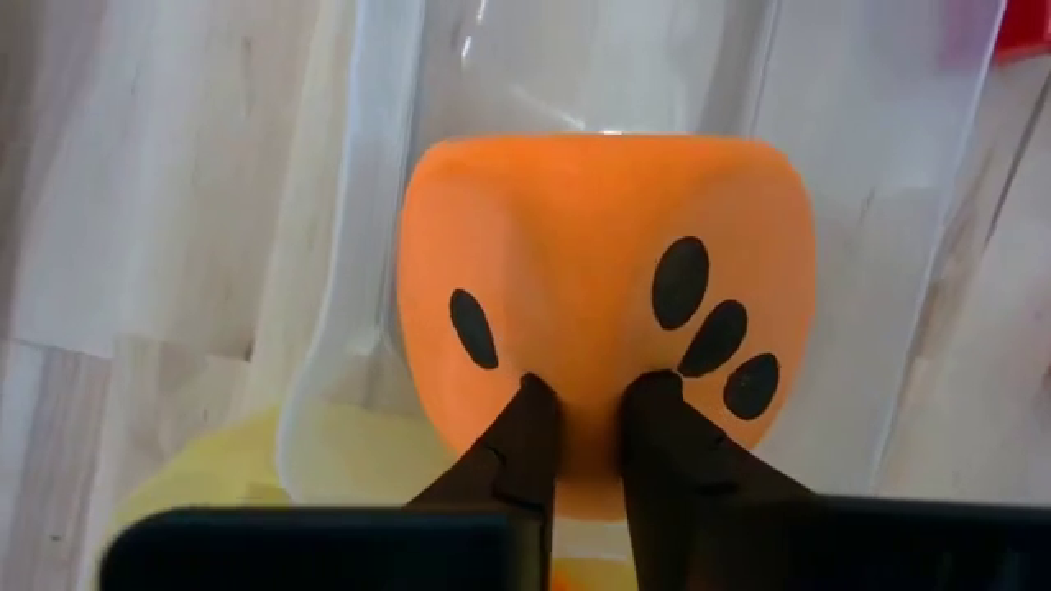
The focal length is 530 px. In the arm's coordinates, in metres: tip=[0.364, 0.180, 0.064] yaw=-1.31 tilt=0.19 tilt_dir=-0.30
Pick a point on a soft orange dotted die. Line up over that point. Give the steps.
Soft orange dotted die: at (608, 279)
Spot straight below the gripper: (536, 314)
Error right in the image ≈ 0.000 m
Error up in the image ≈ 0.027 m
Image right, in the arm's axes = (cos(yaw), sin(yaw)) = (cos(-1.31), sin(-1.31)) = (0.258, -0.966)
Image up, in the arm's axes = (-sin(yaw), cos(yaw)) = (0.966, 0.258)
Move = error right × image right + error up × image up = 0.000 × (0.258, -0.966) + 0.027 × (0.966, 0.258) = (0.026, 0.007) m
Goal = tip + move = (0.364, 0.180) + (0.026, 0.007) = (0.390, 0.187) m
Distance to move = √(0.026² + 0.007²) = 0.027 m
Lined up to begin with (within 0.02 m)? 0.027 ≥ 0.02, so no
